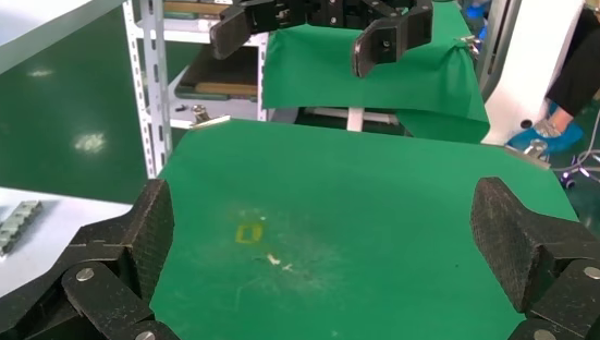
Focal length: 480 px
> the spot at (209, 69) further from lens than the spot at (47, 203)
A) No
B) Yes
B
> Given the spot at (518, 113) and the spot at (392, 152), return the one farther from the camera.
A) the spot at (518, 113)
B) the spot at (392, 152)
A
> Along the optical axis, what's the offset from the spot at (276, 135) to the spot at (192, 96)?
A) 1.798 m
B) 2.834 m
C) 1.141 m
C
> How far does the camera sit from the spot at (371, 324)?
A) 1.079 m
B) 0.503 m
B
